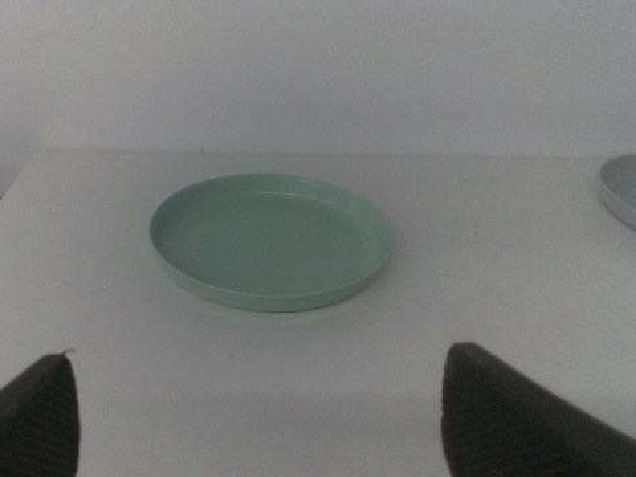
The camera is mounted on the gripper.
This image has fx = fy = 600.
Which direction, left or right, aligns the end effector with the mint green bowl at <274, 243>?
A. left
B. right
B
remaining gripper advance to the mint green bowl at <274, 243>?
A. 619 mm
B. 191 mm
C. 344 mm
C
